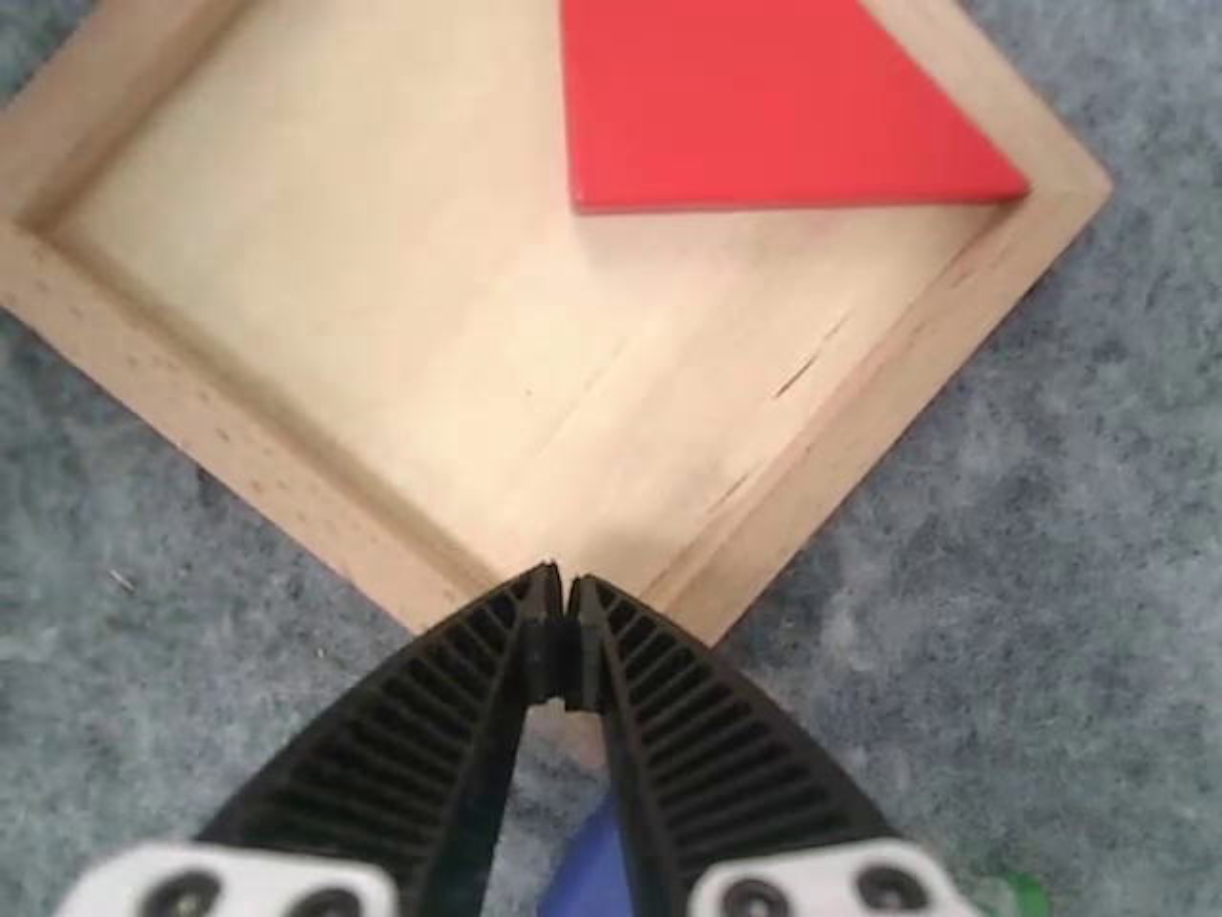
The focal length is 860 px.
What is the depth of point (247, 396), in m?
0.13
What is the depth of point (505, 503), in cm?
13.5
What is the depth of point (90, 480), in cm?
12.8
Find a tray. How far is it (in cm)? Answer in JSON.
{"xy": [210, 430], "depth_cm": 12.2}
